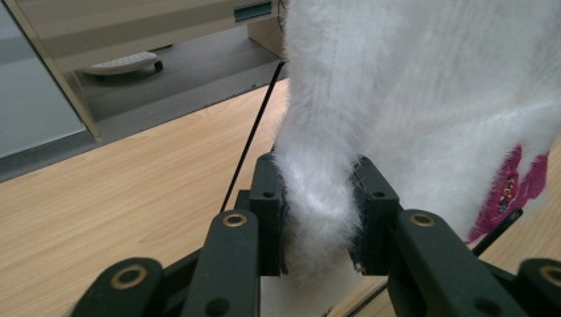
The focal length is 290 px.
I need the actual distance from the spot at (173, 23) to the spot at (517, 53), not the on-screen one.
roughly 137.8 centimetres
How far away from the viewer does the spot at (164, 210) sit?
roughly 32.4 centimetres
Compute the depth of the spot at (499, 254) in camera coordinates.
roughly 28.1 centimetres
Given the spot at (139, 192) and the spot at (517, 53), return the one farther from the camera.
the spot at (139, 192)
distance from camera to the spot at (29, 118)?
roughly 111.1 centimetres
What's the as-the-crow-flies distance from the spot at (139, 192) to the spot at (86, 73)?
roughly 178.1 centimetres
